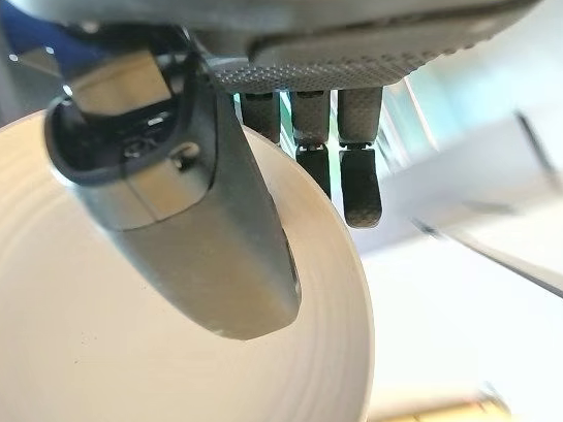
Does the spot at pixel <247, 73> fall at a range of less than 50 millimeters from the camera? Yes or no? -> no
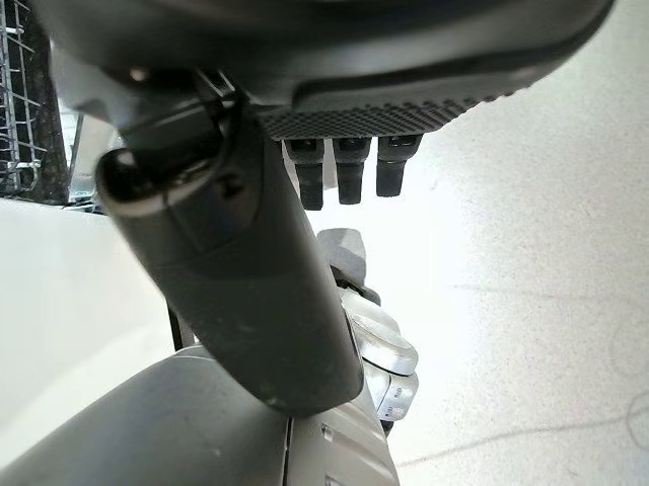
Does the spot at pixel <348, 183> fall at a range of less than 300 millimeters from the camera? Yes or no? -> yes
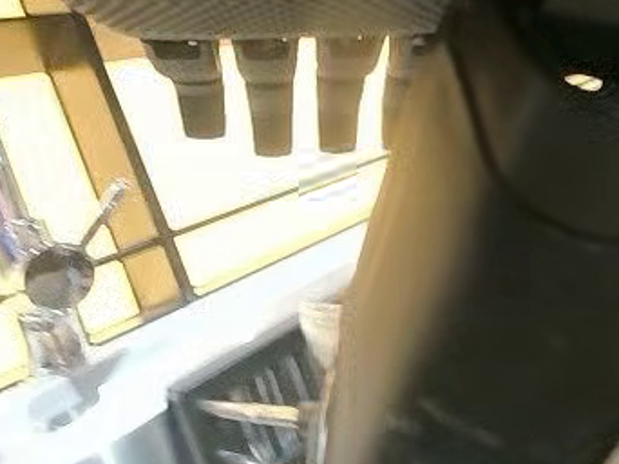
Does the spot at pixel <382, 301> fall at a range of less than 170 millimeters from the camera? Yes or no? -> yes
